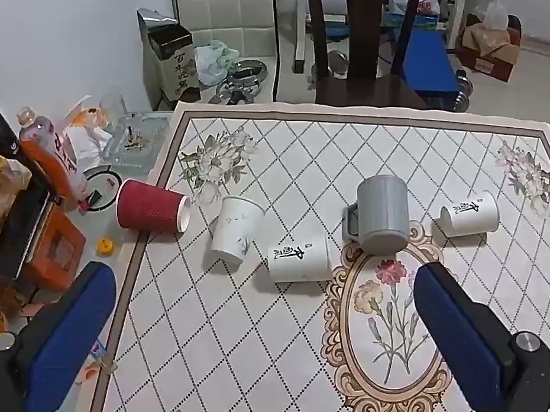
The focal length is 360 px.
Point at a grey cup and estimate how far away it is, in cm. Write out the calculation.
Position in the image: (376, 222)
Endpoints: (376, 175), (376, 255)
Apparent size = 255 - 175 = 80 px
True size ≈ 12.4 cm
Distance from the camera = focal length · true size / apparent size = 360 · 12.4 / 80 = 55.8 cm
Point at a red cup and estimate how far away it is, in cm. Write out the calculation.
Position in the image: (142, 206)
Endpoints: (149, 231), (156, 186)
Apparent size = √((156 - 149)² + (231 - 186)²) = 46 px
True size ≈ 7.6 cm
Distance from the camera = focal length · true size / apparent size = 360 · 7.6 / 46 = 59.5 cm
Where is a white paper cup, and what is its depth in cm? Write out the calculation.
Position in the image: (300, 259)
Endpoints: (267, 263), (328, 254)
Apparent size = √((328 - 267)² + (263 - 254)²) = 62 px
True size ≈ 8.8 cm
Distance from the camera = focal length · true size / apparent size = 360 · 8.8 / 62 = 51.1 cm
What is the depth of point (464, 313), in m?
0.084
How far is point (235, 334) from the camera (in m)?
0.484
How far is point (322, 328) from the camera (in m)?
0.480
